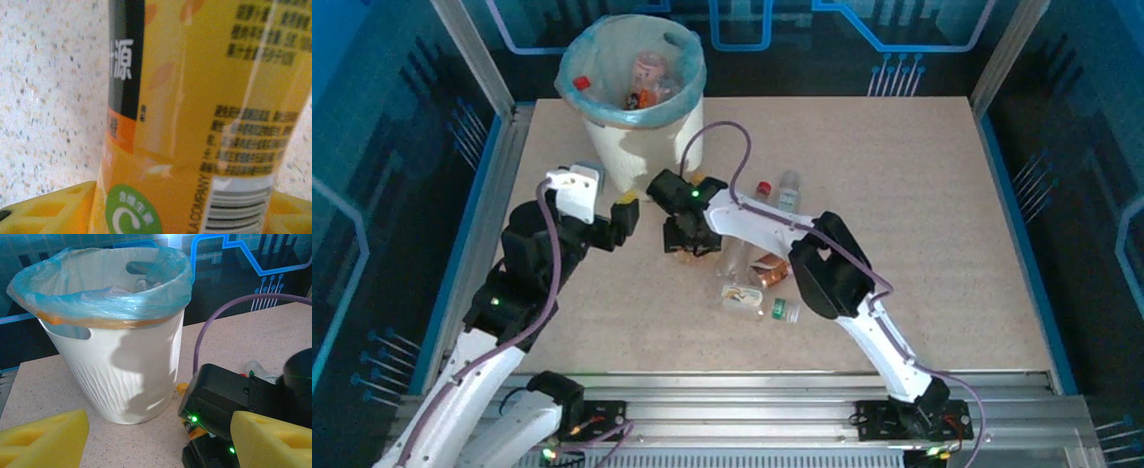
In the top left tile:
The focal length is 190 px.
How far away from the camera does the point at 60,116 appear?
107mm

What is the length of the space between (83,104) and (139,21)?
0.07 m

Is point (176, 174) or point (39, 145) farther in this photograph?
point (39, 145)

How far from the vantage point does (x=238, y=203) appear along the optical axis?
5.2cm

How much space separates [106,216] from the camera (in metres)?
0.06

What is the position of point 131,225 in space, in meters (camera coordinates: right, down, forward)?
(-0.007, 0.031, 0.055)

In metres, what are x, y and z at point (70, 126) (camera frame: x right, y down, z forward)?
(-0.049, 0.004, 0.107)

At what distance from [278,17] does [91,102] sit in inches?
3.45

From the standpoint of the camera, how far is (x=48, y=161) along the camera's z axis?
114 mm

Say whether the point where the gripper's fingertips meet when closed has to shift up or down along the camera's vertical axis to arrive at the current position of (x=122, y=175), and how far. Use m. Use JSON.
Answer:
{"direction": "up", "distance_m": 0.018}

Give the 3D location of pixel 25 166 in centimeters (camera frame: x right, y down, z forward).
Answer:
(-8.2, 2.9, 11.7)

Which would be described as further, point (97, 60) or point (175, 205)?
point (97, 60)

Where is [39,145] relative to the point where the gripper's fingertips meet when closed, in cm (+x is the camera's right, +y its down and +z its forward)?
(-7.1, -1.9, 1.9)

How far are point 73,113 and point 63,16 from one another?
0.165ft

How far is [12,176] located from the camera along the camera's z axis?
120mm

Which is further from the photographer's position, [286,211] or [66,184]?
[66,184]

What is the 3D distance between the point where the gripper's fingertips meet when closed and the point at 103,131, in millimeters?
43

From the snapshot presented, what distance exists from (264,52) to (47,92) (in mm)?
106

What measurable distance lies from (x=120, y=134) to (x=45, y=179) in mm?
90

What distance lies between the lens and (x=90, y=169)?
0.11 m

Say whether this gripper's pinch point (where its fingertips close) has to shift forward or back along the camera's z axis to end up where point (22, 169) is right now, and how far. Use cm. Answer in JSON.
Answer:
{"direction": "forward", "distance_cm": 2.5}

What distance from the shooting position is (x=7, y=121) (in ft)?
0.37

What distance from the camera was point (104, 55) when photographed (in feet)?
0.32

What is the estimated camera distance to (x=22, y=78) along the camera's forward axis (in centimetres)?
10.6

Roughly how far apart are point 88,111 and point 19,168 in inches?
2.43
